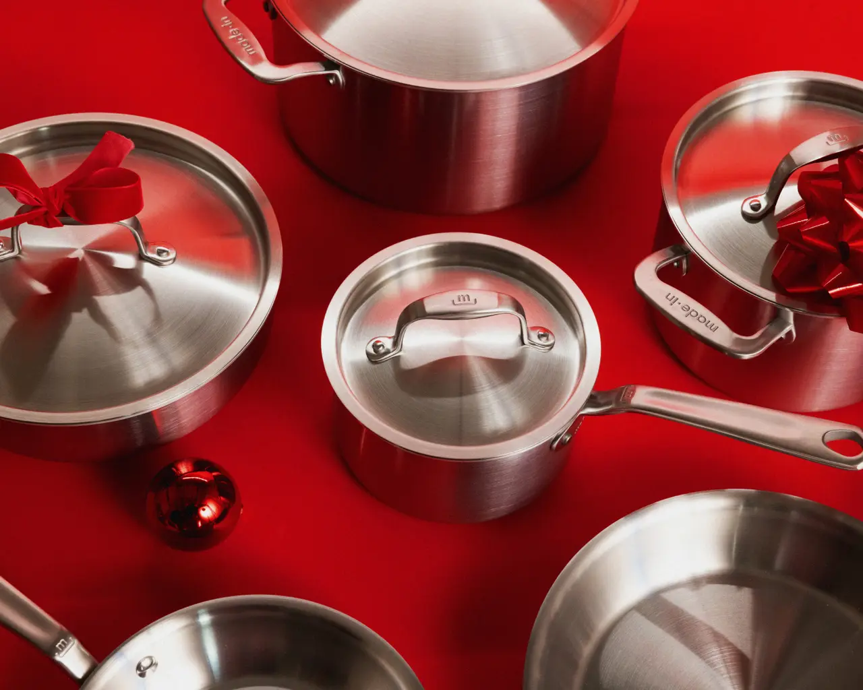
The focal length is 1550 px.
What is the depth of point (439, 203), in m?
1.195
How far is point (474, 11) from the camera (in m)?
1.123
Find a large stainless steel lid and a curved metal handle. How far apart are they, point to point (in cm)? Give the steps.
Large stainless steel lid: pixel (461, 347), depth ≈ 101.8 cm
Curved metal handle: pixel (458, 312), depth ≈ 96.5 cm
Gap in the image plane ≈ 2.2 cm
Depth gap = 101.8 − 96.5 = 5.3 cm
Distance = √(gap in the image plane² + depth gap²) = √(2.2² + 5.3²) = 5.7 cm
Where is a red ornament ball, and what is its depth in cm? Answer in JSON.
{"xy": [193, 504], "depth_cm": 102.2}
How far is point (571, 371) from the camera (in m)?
1.029
